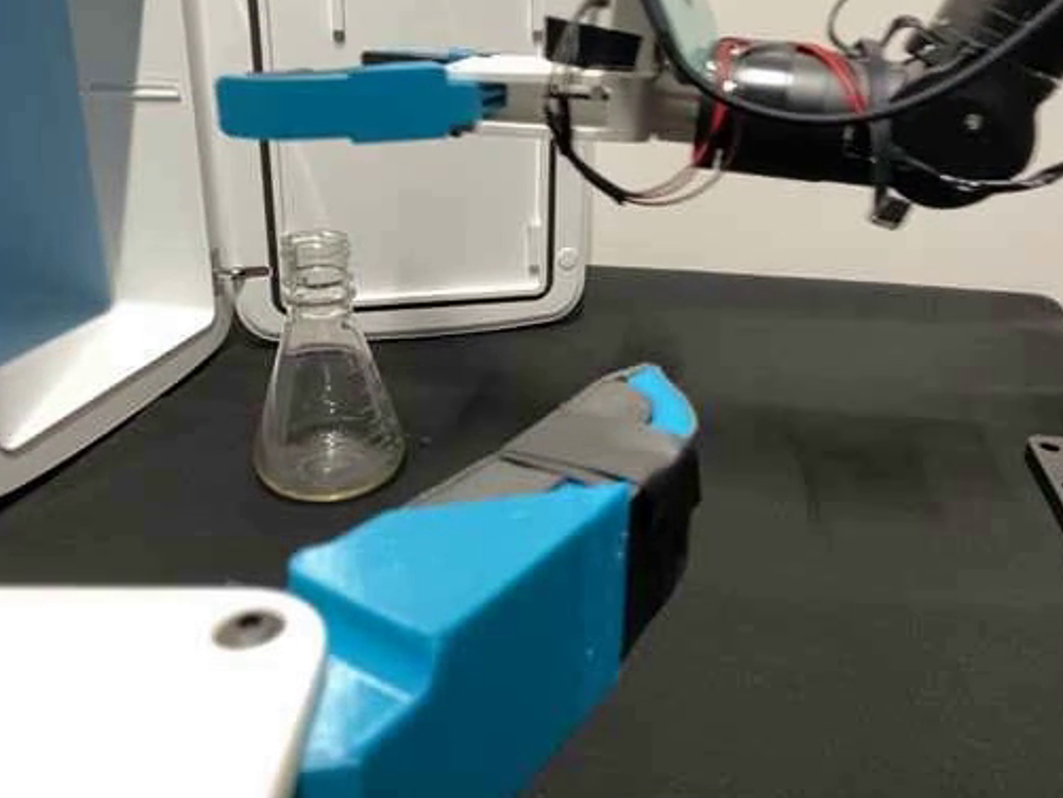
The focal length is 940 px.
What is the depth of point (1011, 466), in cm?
53.3
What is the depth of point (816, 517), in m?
0.480
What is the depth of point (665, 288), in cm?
82.4
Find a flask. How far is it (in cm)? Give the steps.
Pixel: (331, 437)
Edges: (329, 231), (329, 500)
Size in the image = 500 - 231 = 269 px
True size: about 13.8 cm
Distance = focal length * true size / size in the image = 940 * 13.8 / 269 = 48.2 cm
